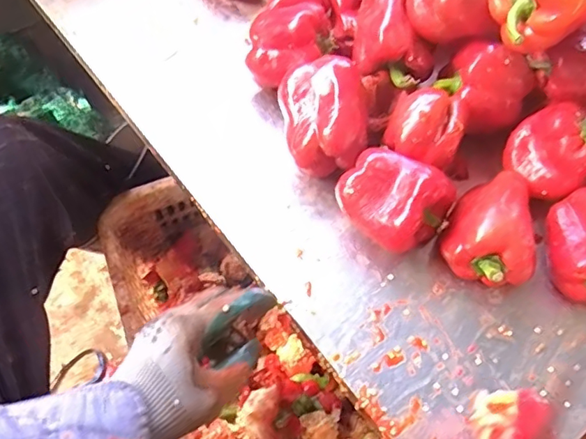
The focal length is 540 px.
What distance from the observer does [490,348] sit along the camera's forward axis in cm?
48.3

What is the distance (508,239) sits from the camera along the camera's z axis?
17.97 inches

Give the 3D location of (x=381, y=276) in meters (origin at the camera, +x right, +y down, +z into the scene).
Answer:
(0.085, 0.055, 0.512)

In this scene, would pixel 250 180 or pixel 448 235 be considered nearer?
pixel 448 235

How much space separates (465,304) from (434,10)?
0.284 m

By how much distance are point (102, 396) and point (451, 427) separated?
281 millimetres

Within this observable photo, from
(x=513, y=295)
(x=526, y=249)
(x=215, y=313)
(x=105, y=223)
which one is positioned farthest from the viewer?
(x=105, y=223)

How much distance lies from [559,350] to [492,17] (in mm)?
316

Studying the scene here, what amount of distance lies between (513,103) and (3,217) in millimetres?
483

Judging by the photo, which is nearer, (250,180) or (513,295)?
(513,295)

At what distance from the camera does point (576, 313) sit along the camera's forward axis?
0.497 metres

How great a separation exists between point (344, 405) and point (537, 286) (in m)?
0.229

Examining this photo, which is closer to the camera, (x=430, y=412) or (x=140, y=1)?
(x=430, y=412)

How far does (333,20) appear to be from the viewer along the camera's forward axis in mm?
631

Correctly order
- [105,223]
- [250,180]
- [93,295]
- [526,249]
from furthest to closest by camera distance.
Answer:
[93,295] > [105,223] > [250,180] > [526,249]

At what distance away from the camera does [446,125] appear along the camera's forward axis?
19.91 inches

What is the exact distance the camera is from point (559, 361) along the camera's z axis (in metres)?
0.477

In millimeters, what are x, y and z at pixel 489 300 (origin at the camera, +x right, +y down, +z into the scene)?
(185, 77, 505)

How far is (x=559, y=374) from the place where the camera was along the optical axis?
0.472 meters

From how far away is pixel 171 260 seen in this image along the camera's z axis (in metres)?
0.760

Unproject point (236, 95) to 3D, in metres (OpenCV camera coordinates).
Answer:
(-0.064, -0.142, 0.608)

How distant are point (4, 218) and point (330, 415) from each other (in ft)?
1.137

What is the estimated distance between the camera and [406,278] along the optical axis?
513mm
